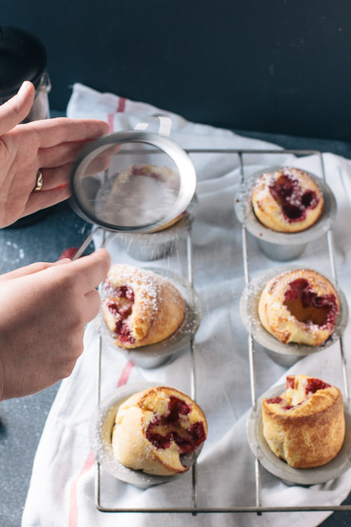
Distance of pixel (91, 363) relative to pixel (256, 330)?
1: 309 mm 2: 158 mm
2
Estimate depth: the metal muffin tin cup at (105, 440).
1: 2002 mm 2: 1221 mm 3: 745 mm
3
How far does the rack wire grid lie from the point of view of this shot?
1: 1898 mm 2: 1229 mm 3: 796 mm 4: 2930 mm
3
what is distance of the fine mesh sieve to the camera
1: 1698 mm 2: 825 mm
2
Tell me the distance between the rack wire grid at (252, 361) and the metal muffin tin cup at (105, 440).
1: 260 mm 2: 83 mm 3: 147 mm
3
Would you say the sieve metal rim at (149, 140) is behind pixel (19, 387), depth-wise, from the camera's view?
1: No 2: Yes
2
Let me know the depth of pixel (256, 330).
1: 1551 mm 2: 799 mm 3: 411 mm 4: 212 mm
2
How far does the fine mesh sieve at (134, 179) sit from pixel (19, 387)?
1: 1144 mm 2: 253 mm 3: 538 mm
2
